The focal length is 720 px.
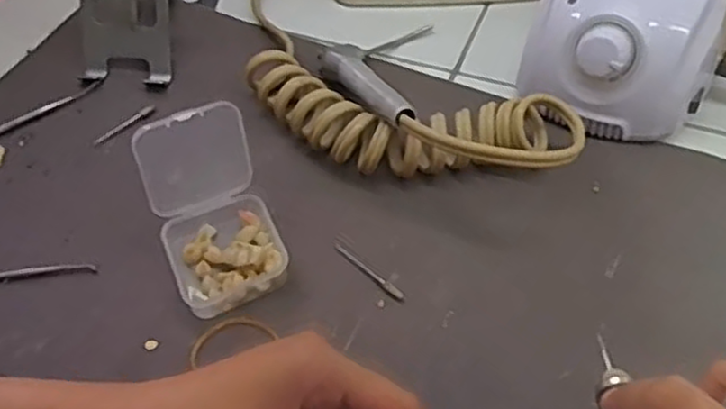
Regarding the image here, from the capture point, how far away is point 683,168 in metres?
0.41

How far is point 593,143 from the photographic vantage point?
0.42 metres

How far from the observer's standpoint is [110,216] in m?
0.40

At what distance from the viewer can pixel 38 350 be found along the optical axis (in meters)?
0.35

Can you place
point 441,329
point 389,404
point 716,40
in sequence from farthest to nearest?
1. point 716,40
2. point 441,329
3. point 389,404

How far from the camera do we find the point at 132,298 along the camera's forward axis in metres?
0.36

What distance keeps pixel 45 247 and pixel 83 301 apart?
0.143 feet

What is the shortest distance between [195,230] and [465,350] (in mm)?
154

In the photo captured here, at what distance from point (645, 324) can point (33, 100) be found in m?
0.39

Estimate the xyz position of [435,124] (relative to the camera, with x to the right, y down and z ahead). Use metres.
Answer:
(0.040, -0.044, 0.396)

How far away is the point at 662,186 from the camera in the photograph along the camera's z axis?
404mm

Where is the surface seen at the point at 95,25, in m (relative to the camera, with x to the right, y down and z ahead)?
(-0.174, -0.116, 0.468)

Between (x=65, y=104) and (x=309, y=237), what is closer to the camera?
(x=309, y=237)

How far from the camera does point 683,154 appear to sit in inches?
16.46

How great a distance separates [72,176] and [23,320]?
3.72 inches

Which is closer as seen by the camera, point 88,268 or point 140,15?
point 88,268

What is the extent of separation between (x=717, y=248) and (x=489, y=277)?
0.402 ft

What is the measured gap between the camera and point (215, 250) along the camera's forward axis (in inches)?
14.83

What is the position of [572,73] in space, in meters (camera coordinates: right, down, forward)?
(0.120, -0.075, 0.413)

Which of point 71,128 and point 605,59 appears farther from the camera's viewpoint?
point 71,128

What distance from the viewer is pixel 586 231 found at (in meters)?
0.39

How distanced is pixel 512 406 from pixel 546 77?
19.9 centimetres

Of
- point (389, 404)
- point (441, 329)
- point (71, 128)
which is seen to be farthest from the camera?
point (71, 128)
